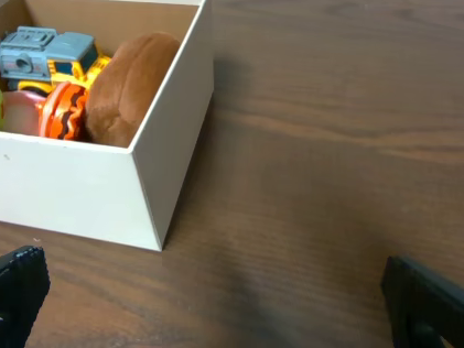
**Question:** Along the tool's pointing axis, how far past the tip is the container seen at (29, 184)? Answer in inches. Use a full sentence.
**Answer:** The axial distance from the jaws to the container seen at (29, 184) is 4.4 inches.

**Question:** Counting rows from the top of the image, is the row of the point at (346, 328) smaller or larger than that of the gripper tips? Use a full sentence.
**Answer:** The row number is larger for the point at (346, 328).

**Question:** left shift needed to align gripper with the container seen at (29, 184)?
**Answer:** Yes.

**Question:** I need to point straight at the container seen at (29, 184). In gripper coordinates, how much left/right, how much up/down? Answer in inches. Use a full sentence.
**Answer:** In gripper coordinates, pointing the fingers straight at the container seen at (29, 184) calls for a shift of 4.3 inches to the left and 1.5 inches down.

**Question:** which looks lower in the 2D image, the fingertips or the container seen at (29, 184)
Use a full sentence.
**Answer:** The fingertips are lower in the 2D image.

